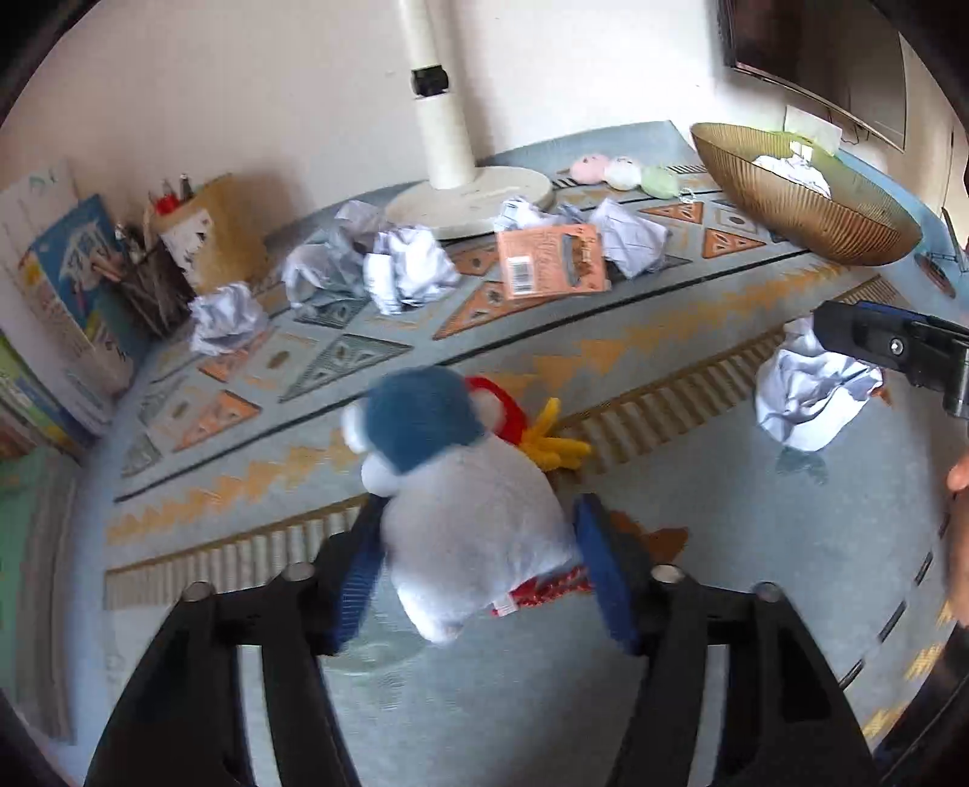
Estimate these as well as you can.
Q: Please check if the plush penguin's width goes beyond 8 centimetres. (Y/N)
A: N
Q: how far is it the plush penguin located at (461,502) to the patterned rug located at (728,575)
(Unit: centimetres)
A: 10.1 centimetres
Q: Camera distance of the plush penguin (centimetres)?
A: 9.6 centimetres
